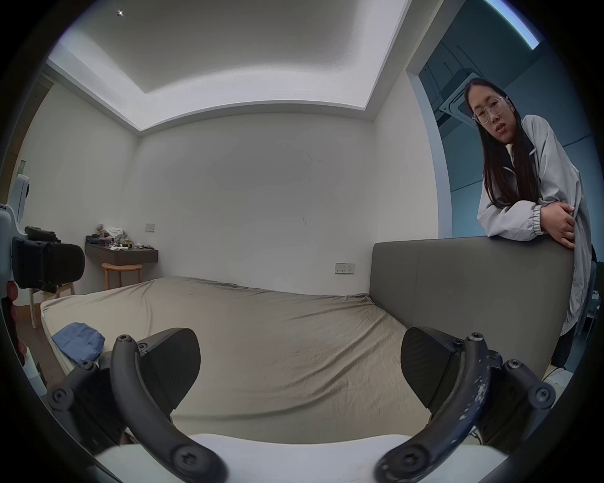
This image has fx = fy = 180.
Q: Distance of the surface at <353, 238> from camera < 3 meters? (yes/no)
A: yes
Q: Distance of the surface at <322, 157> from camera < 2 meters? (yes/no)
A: yes
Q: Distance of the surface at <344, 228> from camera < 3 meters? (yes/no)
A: yes
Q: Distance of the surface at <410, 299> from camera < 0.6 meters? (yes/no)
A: no
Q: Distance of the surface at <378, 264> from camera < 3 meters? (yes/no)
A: yes
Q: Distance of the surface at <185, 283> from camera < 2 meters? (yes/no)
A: yes
